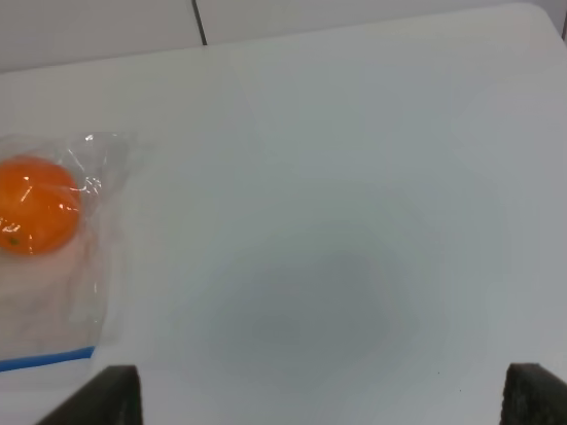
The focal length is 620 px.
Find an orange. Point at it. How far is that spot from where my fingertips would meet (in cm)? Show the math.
Where the fingertips would meet: pixel (321, 410), depth ≈ 12.0 cm
Orange: pixel (26, 203), depth ≈ 46.0 cm
Forward = object depth − fingertip depth = 46.0 − 12.0 = 34.0 cm
Right of the fingertips ≈ -20.4 cm
Down from the fingertips ≈ -6.6 cm
Total distance = √(forward² + right² + down²) = √(34.0² + (-20.4)² + (-6.6)²) = 40.2 cm
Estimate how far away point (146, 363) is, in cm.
43.1
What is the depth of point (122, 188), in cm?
53.9
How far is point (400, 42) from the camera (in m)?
0.621
